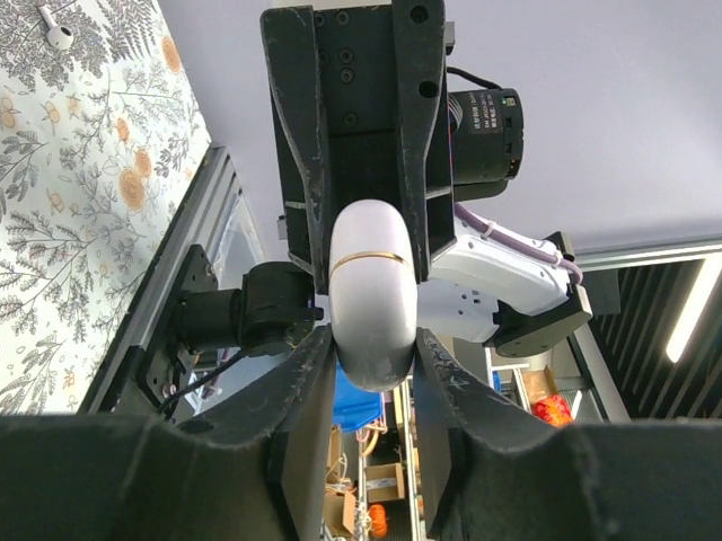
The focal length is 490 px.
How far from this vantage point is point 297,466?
0.244ft

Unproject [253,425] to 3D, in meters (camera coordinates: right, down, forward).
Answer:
(-0.017, 0.024, 0.075)

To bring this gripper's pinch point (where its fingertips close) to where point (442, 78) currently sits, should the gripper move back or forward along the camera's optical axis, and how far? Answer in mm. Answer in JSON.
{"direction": "forward", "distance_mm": 35}

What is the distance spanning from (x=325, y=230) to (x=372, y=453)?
4.270 m

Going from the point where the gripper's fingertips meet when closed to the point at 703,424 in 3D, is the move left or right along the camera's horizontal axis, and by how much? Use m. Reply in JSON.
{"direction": "right", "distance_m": 0.021}

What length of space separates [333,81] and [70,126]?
0.290m

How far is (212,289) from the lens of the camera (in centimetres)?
59.6

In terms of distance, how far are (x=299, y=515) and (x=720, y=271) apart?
3563 millimetres

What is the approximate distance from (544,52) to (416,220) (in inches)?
23.84

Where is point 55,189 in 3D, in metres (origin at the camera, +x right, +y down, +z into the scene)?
(-0.226, -0.060, 0.365)

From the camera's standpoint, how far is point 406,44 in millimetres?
186

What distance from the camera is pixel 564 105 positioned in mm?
688

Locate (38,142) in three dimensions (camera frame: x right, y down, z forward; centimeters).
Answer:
(-23.1, -9.2, 35.4)

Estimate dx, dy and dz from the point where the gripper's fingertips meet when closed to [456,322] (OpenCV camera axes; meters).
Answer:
(0.095, 0.034, 0.349)

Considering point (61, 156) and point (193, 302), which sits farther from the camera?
point (193, 302)

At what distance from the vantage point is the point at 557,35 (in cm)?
62.2

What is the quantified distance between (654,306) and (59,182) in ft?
13.675

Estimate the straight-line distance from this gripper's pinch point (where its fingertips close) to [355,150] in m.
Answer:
0.095

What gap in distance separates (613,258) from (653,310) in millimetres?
3410

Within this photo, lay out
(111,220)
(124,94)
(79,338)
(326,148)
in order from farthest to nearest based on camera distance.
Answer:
(124,94) → (111,220) → (79,338) → (326,148)

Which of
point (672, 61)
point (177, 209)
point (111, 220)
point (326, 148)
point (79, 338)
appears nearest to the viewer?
point (326, 148)

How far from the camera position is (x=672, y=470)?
0.031 metres

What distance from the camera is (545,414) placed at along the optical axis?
394.8 cm

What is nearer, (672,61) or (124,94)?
(124,94)

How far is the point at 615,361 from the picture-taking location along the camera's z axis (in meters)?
4.320

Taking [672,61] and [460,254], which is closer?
[460,254]

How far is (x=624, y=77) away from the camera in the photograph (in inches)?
25.82
